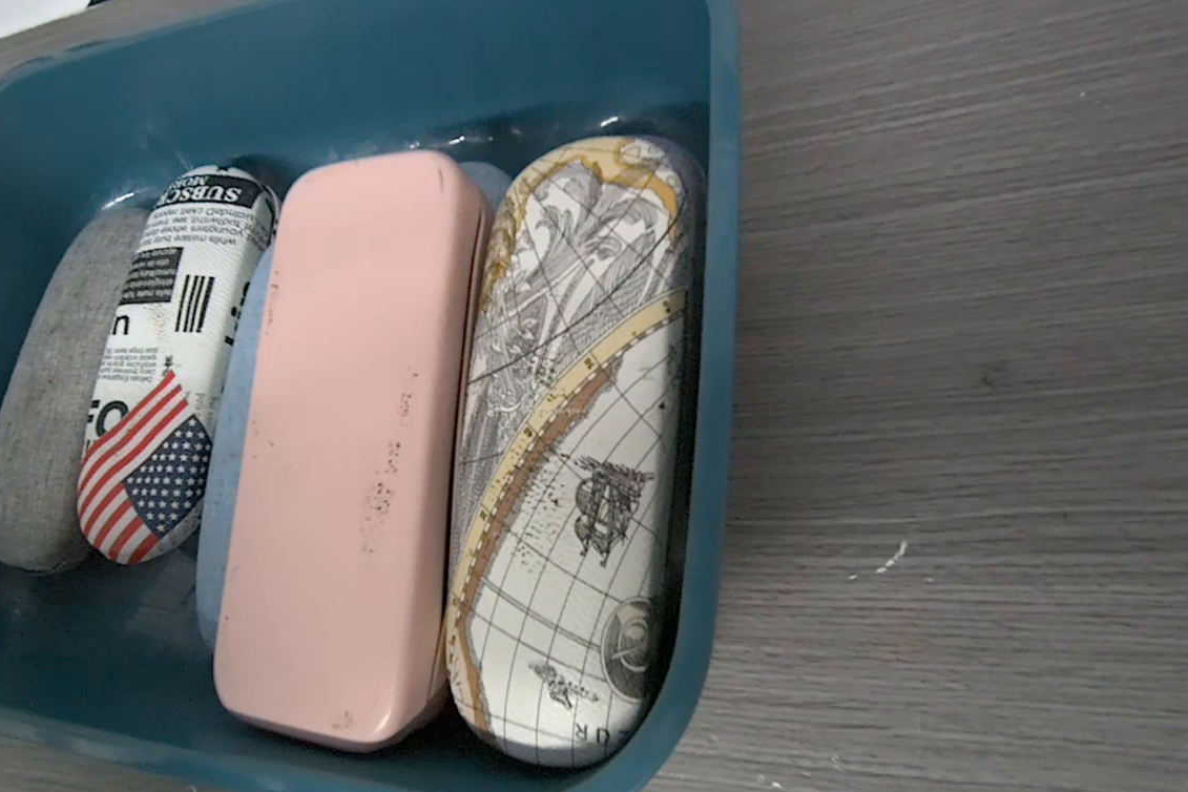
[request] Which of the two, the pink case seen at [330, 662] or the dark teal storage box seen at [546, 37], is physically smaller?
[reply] pink case
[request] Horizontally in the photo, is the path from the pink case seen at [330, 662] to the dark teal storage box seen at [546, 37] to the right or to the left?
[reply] right
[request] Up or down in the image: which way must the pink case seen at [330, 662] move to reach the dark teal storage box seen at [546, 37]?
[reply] up
